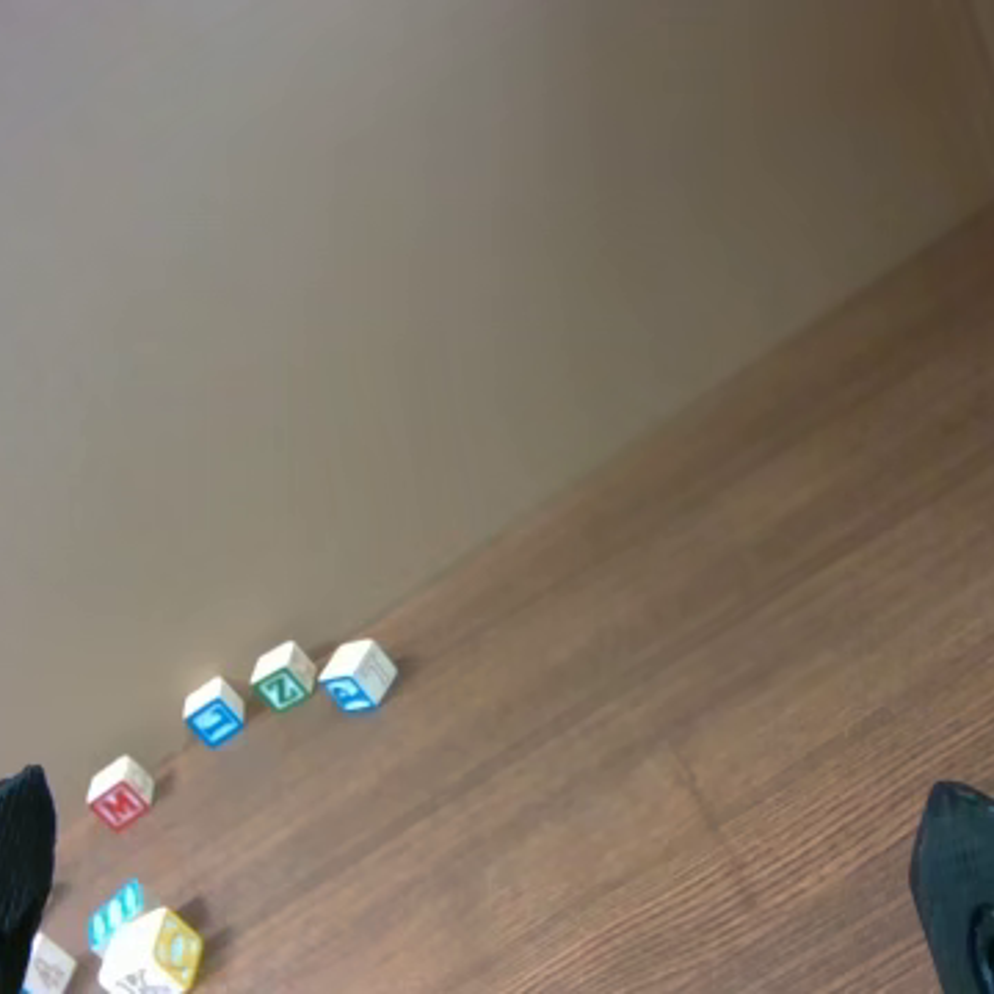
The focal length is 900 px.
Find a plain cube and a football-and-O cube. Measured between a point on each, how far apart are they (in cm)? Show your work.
Plain cube: at (211, 705), depth ~ 61.7 cm
Football-and-O cube: at (156, 942), depth ~ 41.4 cm
Difference in the image plane ~ 7.2 cm
Depth difference = 61.7 - 41.4 = 20.3 cm
Distance = sqrt(difference in the image plane**2 + depth difference**2) = sqrt(7.2**2 + 20.3**2) = 21.5 cm
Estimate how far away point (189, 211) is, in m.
0.559
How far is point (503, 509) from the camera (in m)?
0.650
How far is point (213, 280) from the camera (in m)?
0.573
